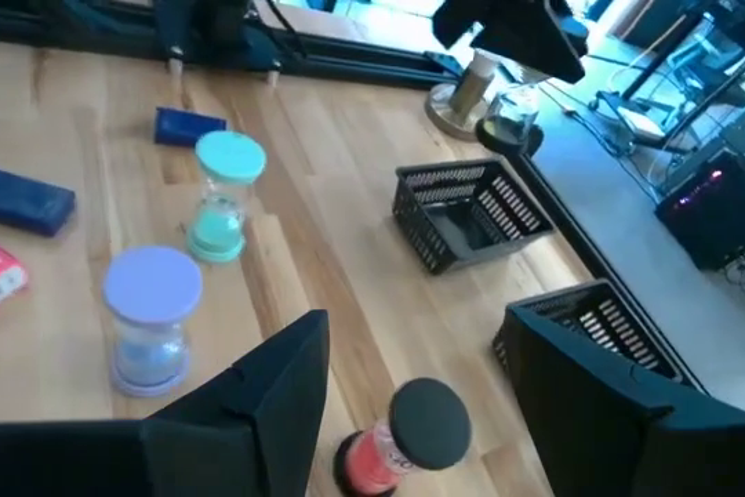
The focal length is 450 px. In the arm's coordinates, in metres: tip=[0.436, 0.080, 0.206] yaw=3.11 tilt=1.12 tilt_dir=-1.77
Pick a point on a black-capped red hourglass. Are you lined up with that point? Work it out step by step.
Black-capped red hourglass: pixel (399, 435)
Spot straight below the gripper: below the image
Gap right in the image ≈ 0.039 m
Gap up in the image ≈ 0.018 m
Image right, in the arm's axes = (cos(yaw), sin(yaw)) = (cos(3.11), sin(3.11)) = (-1.000, 0.032)
Image up, in the arm's axes = (-sin(yaw), cos(yaw)) = (-0.032, -1.000)
Move = gap right × image right + gap up × image up = 0.039 × (-1.000, 0.032) + 0.018 × (-0.032, -1.000) = (-0.040, -0.017) m
New position = tip + move = (0.436, 0.080) + (-0.040, -0.017) = (0.396, 0.063) m
Distance to move = √((-0.040)² + (-0.017)²) = 0.043 m
Lined up (within 0.02 m)? 0.043 ≥ 0.02, so no
